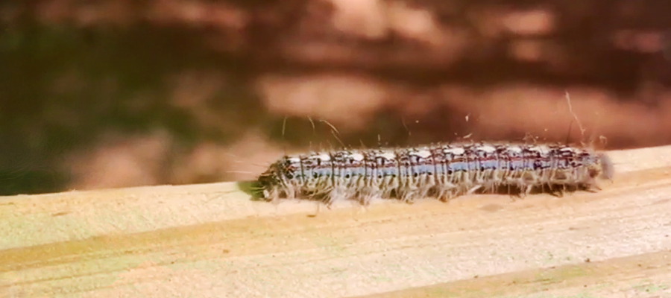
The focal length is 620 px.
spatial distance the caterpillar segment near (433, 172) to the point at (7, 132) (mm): 49
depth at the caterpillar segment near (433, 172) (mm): 71
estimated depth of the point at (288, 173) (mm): 69
